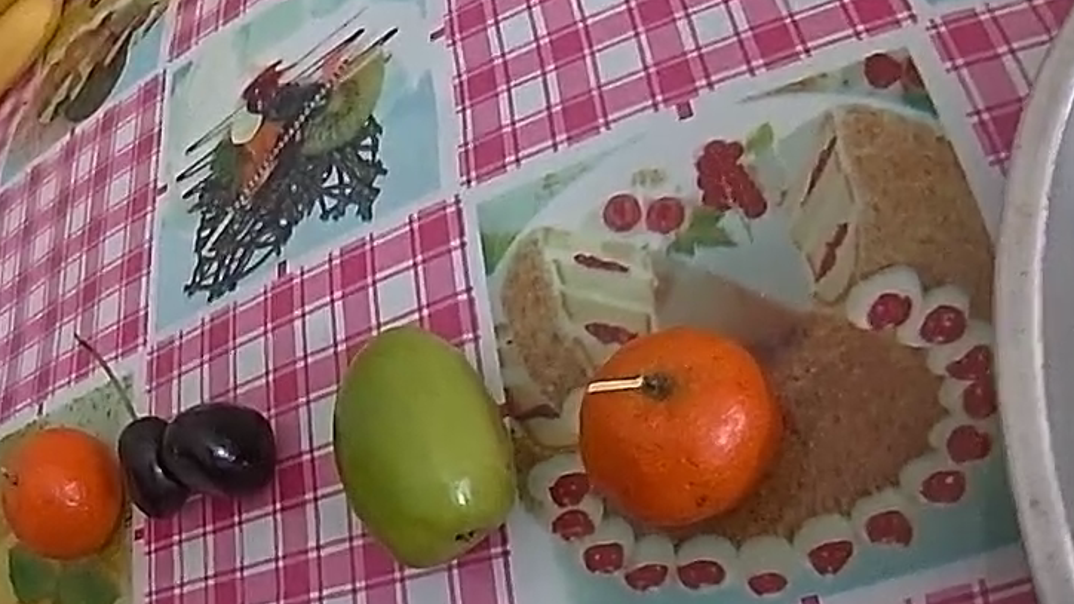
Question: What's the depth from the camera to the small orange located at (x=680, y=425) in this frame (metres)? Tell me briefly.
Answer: Around 0.157 m.

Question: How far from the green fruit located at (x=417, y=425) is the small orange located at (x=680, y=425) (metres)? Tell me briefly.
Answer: Looks like 0.053 m.

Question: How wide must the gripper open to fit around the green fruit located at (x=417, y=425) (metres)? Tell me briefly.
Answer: Roughly 0.035 m.

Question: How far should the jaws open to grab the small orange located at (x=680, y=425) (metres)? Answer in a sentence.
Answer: That'd be about 0.036 m.

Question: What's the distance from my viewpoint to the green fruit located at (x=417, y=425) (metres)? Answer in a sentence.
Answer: The green fruit located at (x=417, y=425) sits about 0.177 m away.

